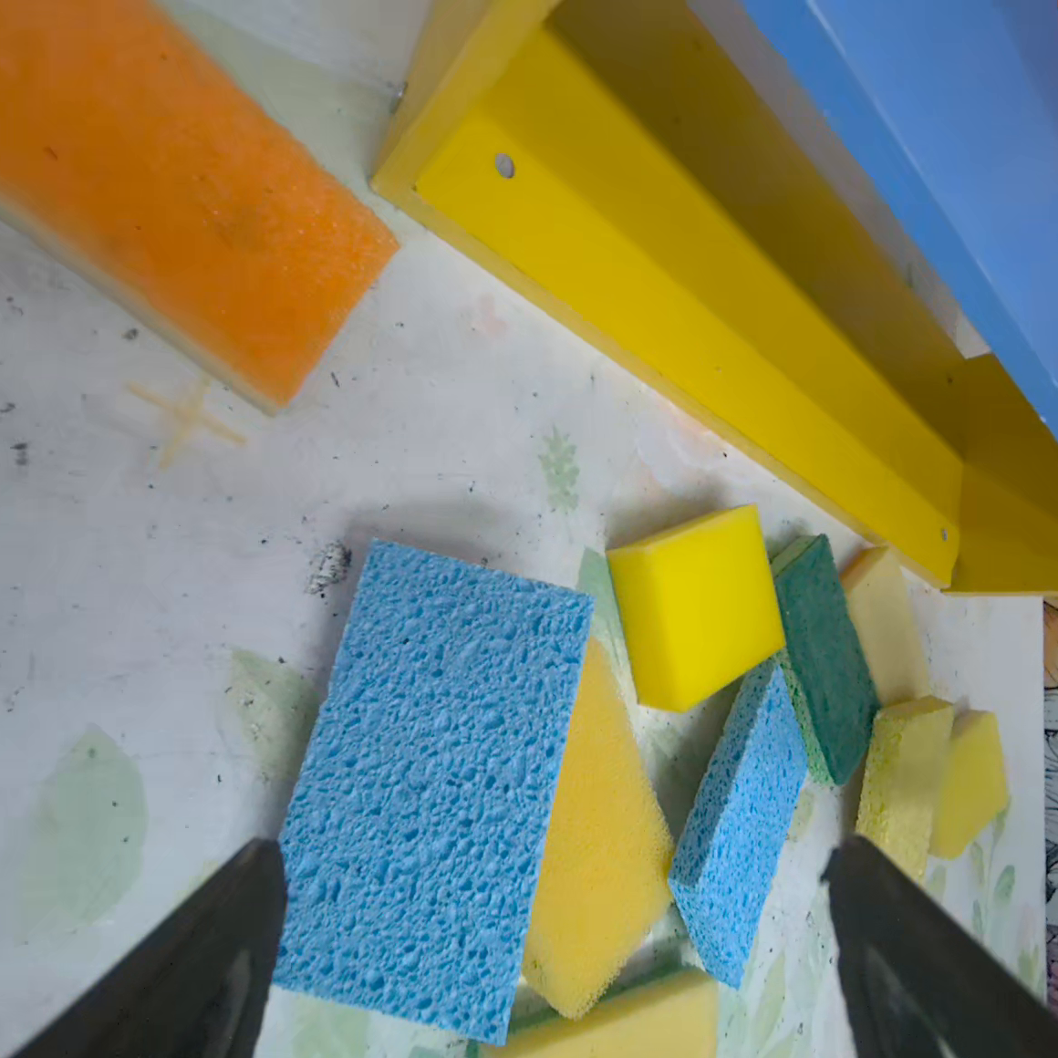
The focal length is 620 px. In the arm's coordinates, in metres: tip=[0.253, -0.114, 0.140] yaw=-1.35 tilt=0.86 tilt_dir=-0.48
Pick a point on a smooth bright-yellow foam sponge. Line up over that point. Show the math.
Smooth bright-yellow foam sponge: pixel (695, 586)
Going straight down, the gripper lands at: (320, 758)
Error right in the picture ≈ 0.158 m
Error up in the picture ≈ 0.053 m
Picture right, in the arm's axes = (cos(yaw), sin(yaw)) = (cos(-1.35), sin(-1.35)) = (0.219, -0.976)
Picture up, in the arm's axes = (-sin(yaw), cos(yaw)) = (0.976, 0.219)
Move = error right × picture right + error up × picture up = 0.158 × (0.219, -0.976) + 0.053 × (0.976, 0.219) = (0.086, -0.143) m
Goal = tip + move = (0.253, -0.114) + (0.086, -0.143) = (0.339, -0.257) m
Length of the move = √(0.086² + (-0.143)²) = 0.167 m
Lined up before the move (within 0.02 m)? 0.167 ≥ 0.02, so no
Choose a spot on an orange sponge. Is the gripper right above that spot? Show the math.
Orange sponge: pixel (68, 108)
Going straight down, the gripper lands at: (320, 758)
Error right in the picture ≈ -0.074 m
Error up in the picture ≈ 0.159 m
Picture right, in the arm's axes = (cos(yaw), sin(yaw)) = (cos(-1.35), sin(-1.35)) = (0.219, -0.976)
Picture up, in the arm's axes = (-sin(yaw), cos(yaw)) = (0.976, 0.219)
Move = error right × picture right + error up × picture up = -0.074 × (0.219, -0.976) + 0.159 × (0.976, 0.219) = (0.139, 0.107) m
Goal = tip + move = (0.253, -0.114) + (0.139, 0.107) = (0.392, -0.007) m
Length of the move = √(0.139² + 0.107²) = 0.175 m
Lined up (within 0.02 m)? 0.175 ≥ 0.02, so no
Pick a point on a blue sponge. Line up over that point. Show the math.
Blue sponge: pixel (421, 803)
Going straight down, the gripper lands at: (320, 758)
Error right in the picture ≈ 0.026 m
Error up in the picture ≈ -0.013 m
Picture right, in the arm's axes = (cos(yaw), sin(yaw)) = (cos(-1.35), sin(-1.35)) = (0.219, -0.976)
Picture up, in the arm's axes = (-sin(yaw), cos(yaw)) = (0.976, 0.219)
Move = error right × picture right + error up × picture up = 0.026 × (0.219, -0.976) + (-0.013) × (0.976, 0.219) = (-0.007, -0.028) m
Goal = tip + move = (0.253, -0.114) + (-0.007, -0.028) = (0.246, -0.142) m
Length of the move = √((-0.007)² + (-0.028)²) = 0.029 m
Lined up before the move (within 0.02 m)? 0.029 ≥ 0.02, so no
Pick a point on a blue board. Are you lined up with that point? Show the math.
Blue board: pixel (950, 97)
Going straight down, the gripper lands at: (320, 758)
Error right in the picture ≈ 0.140 m
Error up in the picture ≈ 0.188 m
Picture right, in the arm's axes = (cos(yaw), sin(yaw)) = (cos(-1.35), sin(-1.35)) = (0.219, -0.976)
Picture up, in the arm's axes = (-sin(yaw), cos(yaw)) = (0.976, 0.219)
Move = error right × picture right + error up × picture up = 0.140 × (0.219, -0.976) + 0.188 × (0.976, 0.219) = (0.214, -0.095) m
Goal = tip + move = (0.253, -0.114) + (0.214, -0.095) = (0.467, -0.209) m
Length of the move = √(0.214² + (-0.095)²) = 0.234 m
Lined up (within 0.02 m)? 0.234 ≥ 0.02, so no
